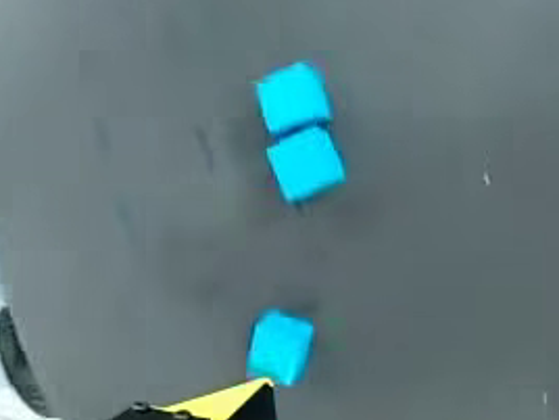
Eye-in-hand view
The point at 232,310 is how far from the camera in cm?
29.4 cm

How much is the distance from the point at 384,314 to the point at 535,216 in cm?
10.9 cm

Range to the point at 305,404 in cm?
28.3 cm

Compare the depth of the point at 347,289 and the point at 153,86. Which is farther?
The point at 153,86

